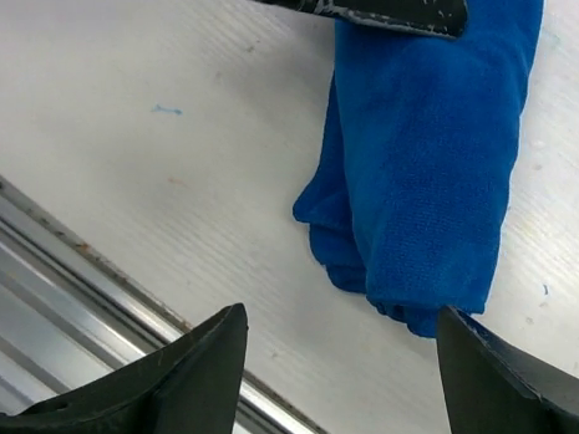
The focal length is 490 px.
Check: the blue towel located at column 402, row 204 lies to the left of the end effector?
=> Nope.
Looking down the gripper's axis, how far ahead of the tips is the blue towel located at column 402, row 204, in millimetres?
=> 44 millimetres.
